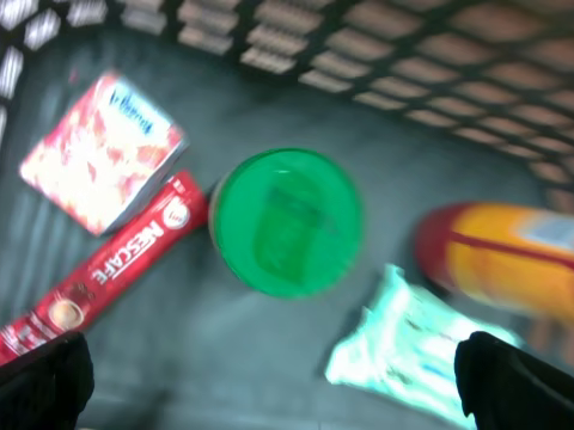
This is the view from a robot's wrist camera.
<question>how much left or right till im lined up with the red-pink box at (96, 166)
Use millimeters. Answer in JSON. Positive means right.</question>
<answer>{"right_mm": -97}</answer>
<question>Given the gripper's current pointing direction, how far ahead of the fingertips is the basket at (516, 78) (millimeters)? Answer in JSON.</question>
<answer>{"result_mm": 116}</answer>
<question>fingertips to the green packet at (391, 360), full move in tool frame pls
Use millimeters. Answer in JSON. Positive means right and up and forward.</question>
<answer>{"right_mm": 74, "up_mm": -124, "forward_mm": 116}</answer>
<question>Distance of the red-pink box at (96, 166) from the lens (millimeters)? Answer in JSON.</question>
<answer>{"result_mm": 205}</answer>
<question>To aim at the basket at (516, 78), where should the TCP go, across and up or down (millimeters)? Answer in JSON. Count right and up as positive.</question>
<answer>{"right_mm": 109, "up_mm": 51}</answer>
